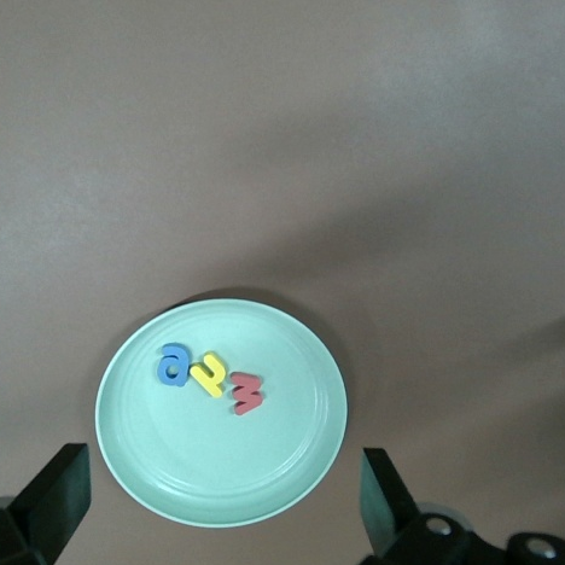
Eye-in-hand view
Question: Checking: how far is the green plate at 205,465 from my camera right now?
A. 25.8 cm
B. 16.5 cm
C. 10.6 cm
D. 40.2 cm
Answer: D

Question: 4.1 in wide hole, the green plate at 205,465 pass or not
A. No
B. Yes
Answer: A

